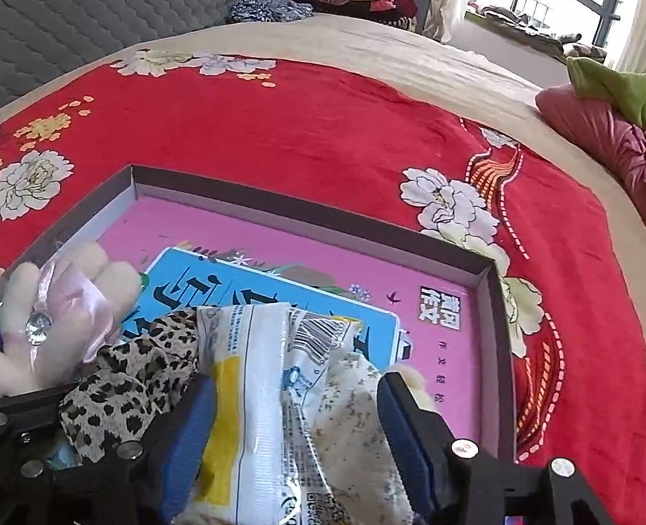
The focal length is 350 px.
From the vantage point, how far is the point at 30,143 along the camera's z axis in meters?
0.295

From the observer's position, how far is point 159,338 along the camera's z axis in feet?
0.441

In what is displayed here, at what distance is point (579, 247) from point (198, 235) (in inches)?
15.76

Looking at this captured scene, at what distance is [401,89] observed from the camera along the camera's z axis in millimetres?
577

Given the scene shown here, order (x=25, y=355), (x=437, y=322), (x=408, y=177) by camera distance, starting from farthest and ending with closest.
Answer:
(x=408, y=177)
(x=437, y=322)
(x=25, y=355)

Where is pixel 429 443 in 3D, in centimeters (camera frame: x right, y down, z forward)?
(2.7, 4.3, 7.5)

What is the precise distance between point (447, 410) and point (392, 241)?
12.6 centimetres

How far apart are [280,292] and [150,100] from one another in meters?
0.354

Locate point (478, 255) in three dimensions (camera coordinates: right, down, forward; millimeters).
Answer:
(116, -7, 245)

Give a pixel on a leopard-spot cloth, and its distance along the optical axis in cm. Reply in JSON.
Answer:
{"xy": [126, 382], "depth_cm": 11.0}

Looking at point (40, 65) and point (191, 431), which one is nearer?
point (191, 431)

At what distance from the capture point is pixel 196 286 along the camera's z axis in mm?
218

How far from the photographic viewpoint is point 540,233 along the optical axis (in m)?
0.328

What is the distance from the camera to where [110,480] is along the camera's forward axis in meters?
0.055

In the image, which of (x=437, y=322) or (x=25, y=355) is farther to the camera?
(x=437, y=322)

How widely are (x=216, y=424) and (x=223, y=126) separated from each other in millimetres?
337

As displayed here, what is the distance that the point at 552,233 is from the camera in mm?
335

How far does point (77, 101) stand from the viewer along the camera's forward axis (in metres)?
0.368
